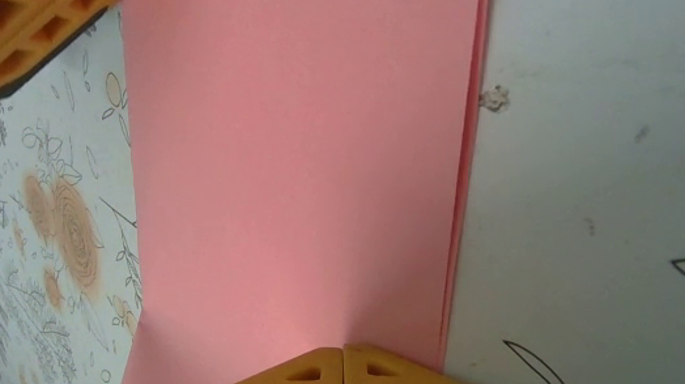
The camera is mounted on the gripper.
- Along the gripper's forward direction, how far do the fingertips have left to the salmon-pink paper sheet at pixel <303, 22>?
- 11 millimeters
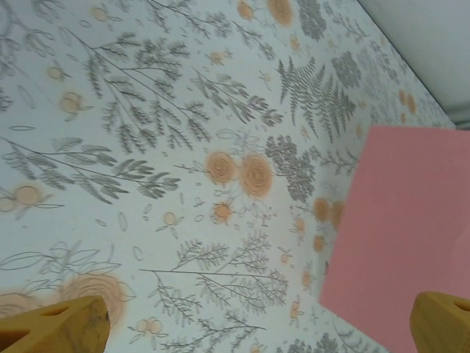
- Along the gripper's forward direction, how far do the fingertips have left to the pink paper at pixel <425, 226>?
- 163 millimeters
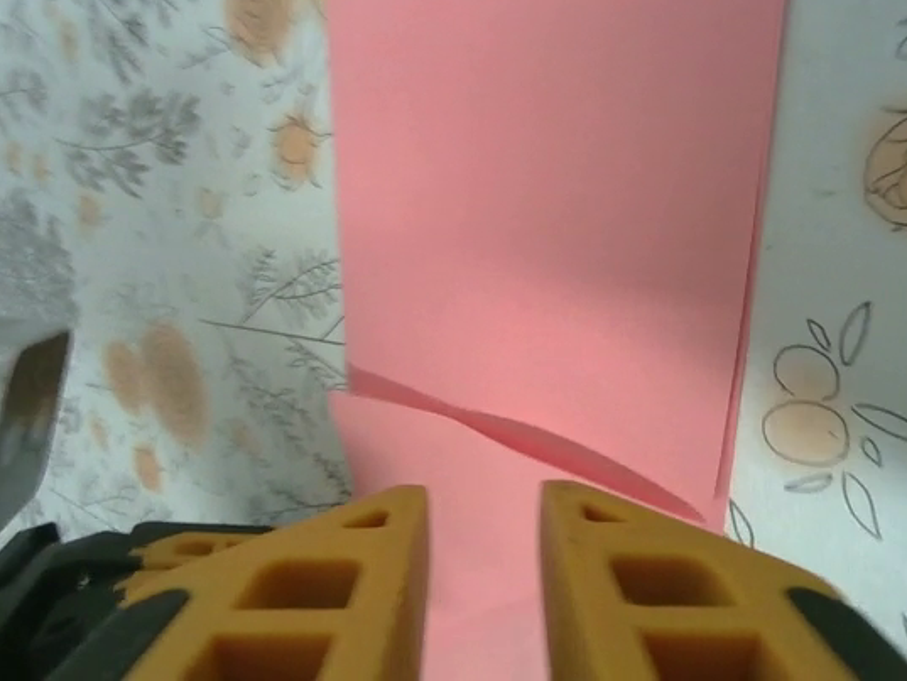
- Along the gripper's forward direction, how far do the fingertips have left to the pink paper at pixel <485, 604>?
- 40 millimeters
